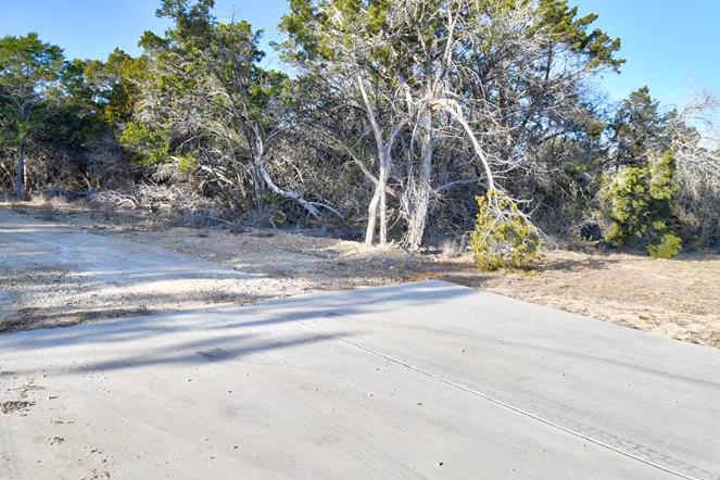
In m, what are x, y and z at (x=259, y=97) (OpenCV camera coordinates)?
(-2.94, -4.15, 13.50)

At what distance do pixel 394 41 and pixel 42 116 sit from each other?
15.4 metres

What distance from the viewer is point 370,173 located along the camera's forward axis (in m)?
12.5

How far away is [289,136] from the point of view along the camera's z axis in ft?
46.8

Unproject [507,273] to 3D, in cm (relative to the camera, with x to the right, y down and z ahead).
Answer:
(276, 59, 941)

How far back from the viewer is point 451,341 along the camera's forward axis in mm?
4914

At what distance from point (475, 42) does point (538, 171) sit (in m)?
3.68

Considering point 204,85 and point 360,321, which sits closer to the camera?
point 360,321

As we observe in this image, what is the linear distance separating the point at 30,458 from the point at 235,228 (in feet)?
38.1

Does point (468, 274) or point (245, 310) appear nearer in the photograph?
point (245, 310)

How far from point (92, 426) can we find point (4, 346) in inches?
68.7

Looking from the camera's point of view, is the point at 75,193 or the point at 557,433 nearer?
the point at 557,433

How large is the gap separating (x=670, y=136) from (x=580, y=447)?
49.7ft

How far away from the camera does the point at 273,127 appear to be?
14025 mm

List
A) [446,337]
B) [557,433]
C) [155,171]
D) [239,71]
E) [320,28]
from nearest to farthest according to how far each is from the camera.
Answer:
[557,433]
[446,337]
[320,28]
[239,71]
[155,171]

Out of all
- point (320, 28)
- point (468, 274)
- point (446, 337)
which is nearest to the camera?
point (446, 337)

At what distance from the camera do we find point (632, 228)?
1359 cm

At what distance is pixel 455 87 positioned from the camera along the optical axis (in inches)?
443

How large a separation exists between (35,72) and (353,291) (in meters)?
18.1

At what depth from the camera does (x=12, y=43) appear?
17.2m

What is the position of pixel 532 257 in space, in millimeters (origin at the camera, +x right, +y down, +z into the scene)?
(3362, 314, 9779)

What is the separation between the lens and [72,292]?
577 cm

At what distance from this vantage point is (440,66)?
34.2ft
